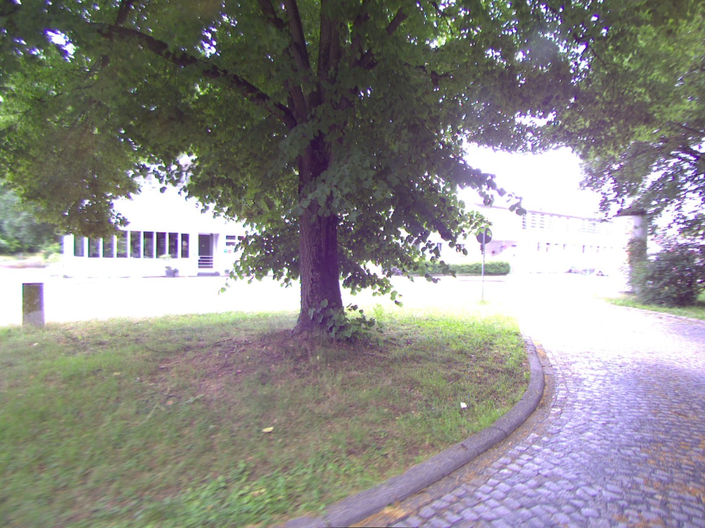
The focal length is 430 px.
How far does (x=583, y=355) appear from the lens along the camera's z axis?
7253 mm

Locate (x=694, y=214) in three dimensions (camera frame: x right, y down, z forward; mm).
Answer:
(13675, -1916, 16695)

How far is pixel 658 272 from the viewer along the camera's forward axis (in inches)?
593

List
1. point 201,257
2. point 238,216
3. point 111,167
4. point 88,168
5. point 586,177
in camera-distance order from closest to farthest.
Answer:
point 88,168 → point 111,167 → point 238,216 → point 586,177 → point 201,257

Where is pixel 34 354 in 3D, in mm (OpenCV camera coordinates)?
(-4276, 1182, 6071)

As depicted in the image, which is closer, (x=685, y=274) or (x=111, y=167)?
(x=111, y=167)

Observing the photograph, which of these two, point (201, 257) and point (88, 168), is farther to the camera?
point (201, 257)

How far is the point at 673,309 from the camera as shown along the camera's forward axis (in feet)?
42.0

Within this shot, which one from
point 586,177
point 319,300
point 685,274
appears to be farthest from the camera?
point 586,177

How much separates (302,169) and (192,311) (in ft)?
22.0

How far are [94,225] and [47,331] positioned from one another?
7.06ft

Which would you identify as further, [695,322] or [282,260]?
[695,322]

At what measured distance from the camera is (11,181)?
22.9 ft

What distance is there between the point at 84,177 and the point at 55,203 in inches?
41.9

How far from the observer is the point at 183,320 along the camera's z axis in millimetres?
9135

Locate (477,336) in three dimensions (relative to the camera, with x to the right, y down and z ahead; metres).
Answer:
(2.39, 1.34, 8.15)

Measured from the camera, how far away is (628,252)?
1783cm

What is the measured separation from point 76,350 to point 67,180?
2689 mm

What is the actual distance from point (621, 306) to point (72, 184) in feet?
52.2

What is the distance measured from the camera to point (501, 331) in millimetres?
9181

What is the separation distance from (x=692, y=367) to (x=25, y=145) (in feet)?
35.4

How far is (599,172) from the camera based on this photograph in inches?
717

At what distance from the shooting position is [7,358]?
5.79m
